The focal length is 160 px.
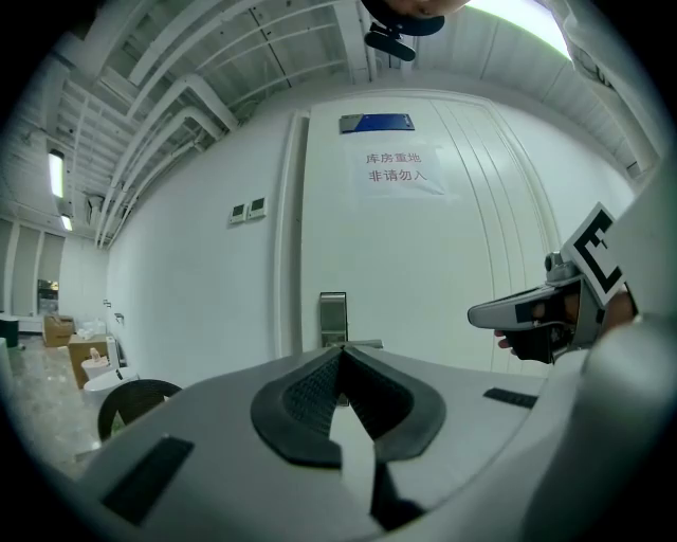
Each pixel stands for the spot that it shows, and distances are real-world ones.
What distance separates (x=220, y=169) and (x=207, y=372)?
3.556 feet

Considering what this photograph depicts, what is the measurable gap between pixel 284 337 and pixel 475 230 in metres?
0.681

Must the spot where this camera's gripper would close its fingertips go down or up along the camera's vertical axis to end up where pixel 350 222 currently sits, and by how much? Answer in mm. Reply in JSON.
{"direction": "up", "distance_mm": 185}

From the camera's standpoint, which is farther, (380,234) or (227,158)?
(227,158)

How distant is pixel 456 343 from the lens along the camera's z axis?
14.16 inches

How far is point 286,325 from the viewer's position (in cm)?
47.2

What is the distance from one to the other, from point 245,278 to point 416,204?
640 mm

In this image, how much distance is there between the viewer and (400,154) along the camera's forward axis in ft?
1.508

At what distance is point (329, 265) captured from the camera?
442 mm

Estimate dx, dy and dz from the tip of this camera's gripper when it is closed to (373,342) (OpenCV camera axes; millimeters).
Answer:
(71, 118, 236)

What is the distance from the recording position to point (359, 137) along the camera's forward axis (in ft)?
1.616

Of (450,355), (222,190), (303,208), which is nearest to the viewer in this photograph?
(450,355)

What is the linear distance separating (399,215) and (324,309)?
0.338 metres

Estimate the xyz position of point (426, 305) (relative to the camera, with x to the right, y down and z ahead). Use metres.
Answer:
(0.231, 0.099, 0.388)

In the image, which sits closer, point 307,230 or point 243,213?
point 307,230

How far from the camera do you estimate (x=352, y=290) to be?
42.2cm

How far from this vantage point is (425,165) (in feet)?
1.448

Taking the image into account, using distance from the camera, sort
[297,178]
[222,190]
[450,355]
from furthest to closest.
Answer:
[222,190] > [297,178] > [450,355]

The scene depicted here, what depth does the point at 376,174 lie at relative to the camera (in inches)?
18.13

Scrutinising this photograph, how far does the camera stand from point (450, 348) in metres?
0.360

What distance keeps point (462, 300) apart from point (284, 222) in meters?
0.607

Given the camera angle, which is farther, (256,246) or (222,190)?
(222,190)

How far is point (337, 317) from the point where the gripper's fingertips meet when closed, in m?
0.309

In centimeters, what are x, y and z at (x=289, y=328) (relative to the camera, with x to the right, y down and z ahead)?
(-15.7, 18.9, 46.8)

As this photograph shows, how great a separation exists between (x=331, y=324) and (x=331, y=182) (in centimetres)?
43.2

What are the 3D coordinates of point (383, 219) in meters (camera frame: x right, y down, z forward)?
(0.125, -0.139, 0.437)

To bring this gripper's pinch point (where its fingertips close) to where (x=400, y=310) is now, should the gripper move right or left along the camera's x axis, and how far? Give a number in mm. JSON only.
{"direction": "right", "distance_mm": 151}
